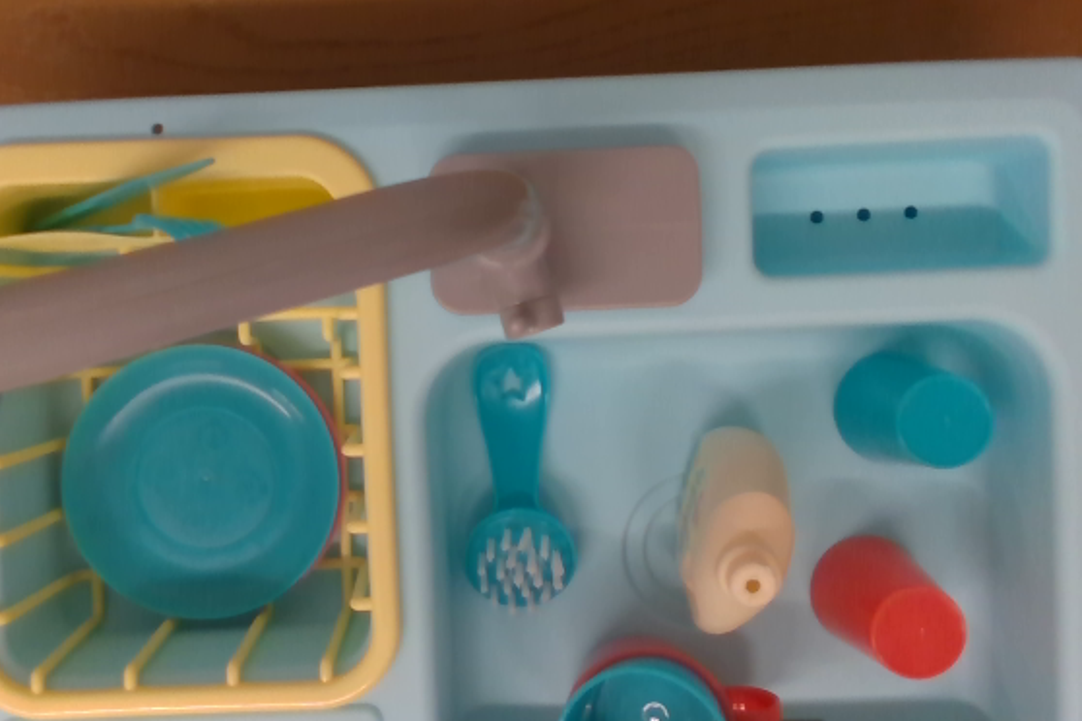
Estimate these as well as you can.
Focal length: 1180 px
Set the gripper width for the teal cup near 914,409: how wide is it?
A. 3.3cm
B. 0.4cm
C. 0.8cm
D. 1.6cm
A
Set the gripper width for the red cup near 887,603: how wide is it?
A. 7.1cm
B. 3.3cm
B
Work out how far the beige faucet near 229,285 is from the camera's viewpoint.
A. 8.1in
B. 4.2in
A
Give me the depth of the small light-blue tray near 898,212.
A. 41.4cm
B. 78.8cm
A
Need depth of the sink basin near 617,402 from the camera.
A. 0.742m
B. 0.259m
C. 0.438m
C
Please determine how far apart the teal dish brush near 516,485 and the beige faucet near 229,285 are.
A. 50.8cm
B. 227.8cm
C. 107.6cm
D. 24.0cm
D
